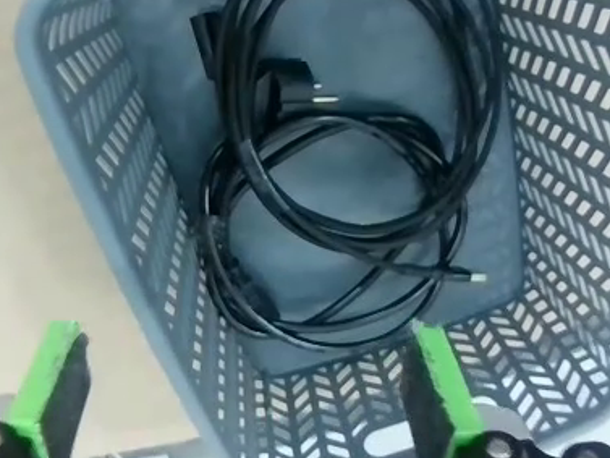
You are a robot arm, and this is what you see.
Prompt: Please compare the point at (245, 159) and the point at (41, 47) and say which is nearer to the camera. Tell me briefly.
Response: Looks like the point at (41, 47).

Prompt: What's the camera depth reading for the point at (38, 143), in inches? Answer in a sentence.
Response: Its depth is about 12.1 in.

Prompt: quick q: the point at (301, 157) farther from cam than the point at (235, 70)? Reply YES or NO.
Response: YES

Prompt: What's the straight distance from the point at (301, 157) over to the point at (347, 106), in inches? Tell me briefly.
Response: Estimated: 1.5 in.

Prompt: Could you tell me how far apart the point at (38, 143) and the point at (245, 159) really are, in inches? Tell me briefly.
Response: Roughly 5.1 in.

